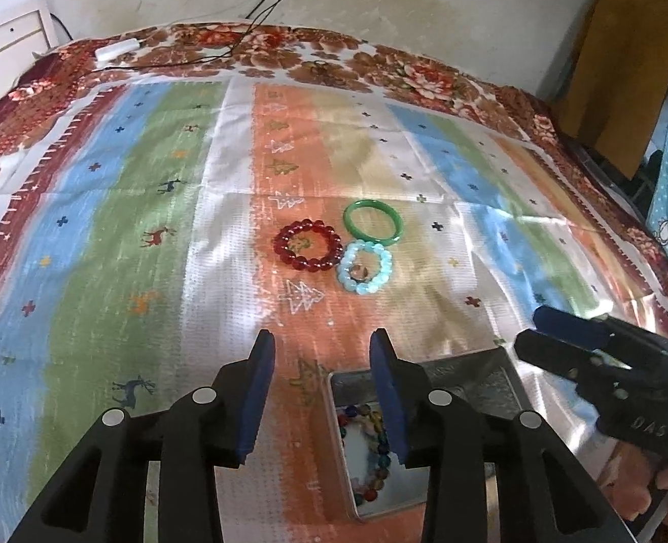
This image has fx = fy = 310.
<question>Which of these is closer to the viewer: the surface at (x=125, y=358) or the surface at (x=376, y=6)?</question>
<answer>The surface at (x=125, y=358)</answer>
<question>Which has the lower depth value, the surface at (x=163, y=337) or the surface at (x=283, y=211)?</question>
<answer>The surface at (x=163, y=337)</answer>
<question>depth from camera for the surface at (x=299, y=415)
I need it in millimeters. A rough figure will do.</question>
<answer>Approximately 208 mm</answer>
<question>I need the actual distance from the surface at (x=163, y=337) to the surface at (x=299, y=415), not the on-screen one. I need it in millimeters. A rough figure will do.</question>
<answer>Approximately 119 mm</answer>
